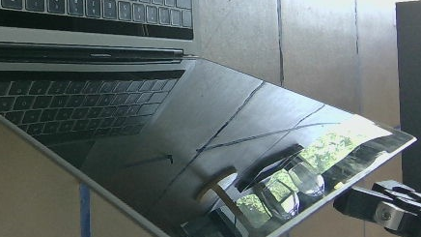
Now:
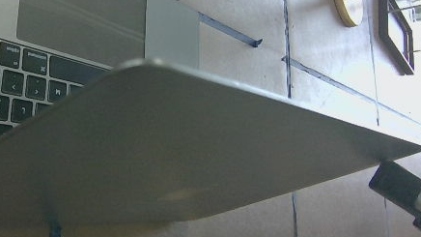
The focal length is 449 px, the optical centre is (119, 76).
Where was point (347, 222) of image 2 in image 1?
[324, 66]
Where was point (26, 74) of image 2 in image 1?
out of view
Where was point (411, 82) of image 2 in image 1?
out of view
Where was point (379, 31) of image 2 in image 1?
out of view
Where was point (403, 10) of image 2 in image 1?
out of view
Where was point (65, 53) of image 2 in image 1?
out of view
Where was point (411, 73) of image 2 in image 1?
out of view
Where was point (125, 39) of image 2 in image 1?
out of view
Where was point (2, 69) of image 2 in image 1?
out of view
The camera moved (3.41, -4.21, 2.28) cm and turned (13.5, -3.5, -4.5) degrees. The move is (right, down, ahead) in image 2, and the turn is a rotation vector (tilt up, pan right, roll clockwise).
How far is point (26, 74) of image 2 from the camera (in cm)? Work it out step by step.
Match in image 1: out of view, so can't triangulate
Estimated depth ≈ 32.1 cm
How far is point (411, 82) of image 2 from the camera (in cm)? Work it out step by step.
Match in image 1: out of view, so can't triangulate
Estimated depth ≈ 117.1 cm
